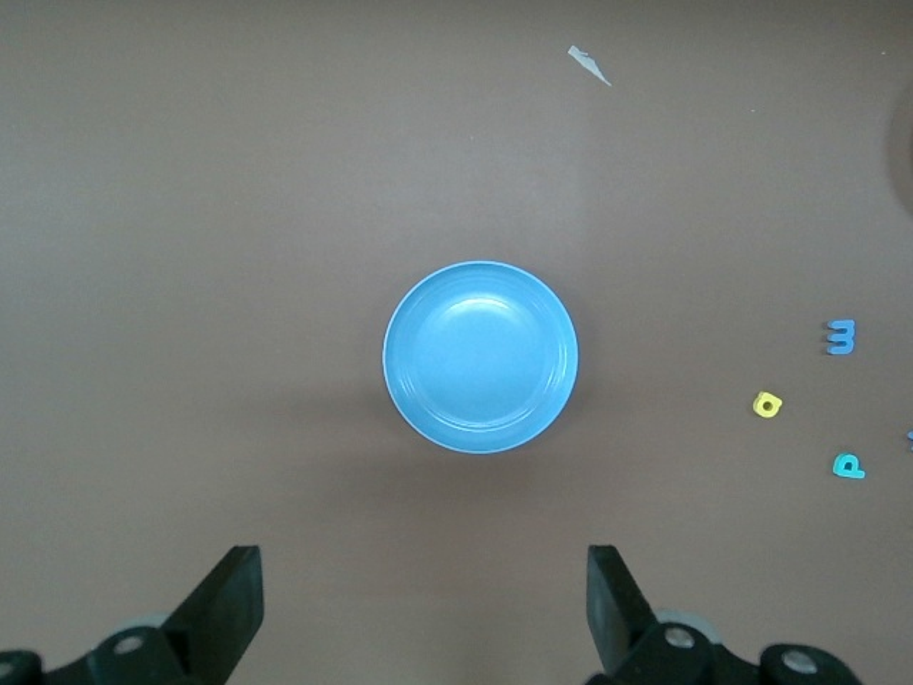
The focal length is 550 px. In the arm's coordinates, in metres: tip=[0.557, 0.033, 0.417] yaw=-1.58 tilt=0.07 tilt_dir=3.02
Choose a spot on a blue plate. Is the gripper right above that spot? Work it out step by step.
Blue plate: at (480, 343)
Going straight down, the gripper lands at: (454, 346)
Gap right in the picture ≈ 0.026 m
Gap up in the picture ≈ 0.002 m
Picture right, in the arm's axes = (cos(yaw), sin(yaw)) = (cos(-1.58), sin(-1.58)) = (-0.009, -1.000)
Picture up, in the arm's axes = (-sin(yaw), cos(yaw)) = (1.000, -0.009)
Move = gap right · picture right + gap up · picture up = 0.026 · (-0.009, -1.000) + 0.002 · (1.000, -0.009) = (0.002, -0.026) m
New position = tip + move = (0.557, 0.033) + (0.002, -0.026) = (0.559, 0.007) m
Length of the move = √(0.002² + (-0.026)²) = 0.026 m
Lined up (within 0.02 m)? 0.026 ≥ 0.02, so no
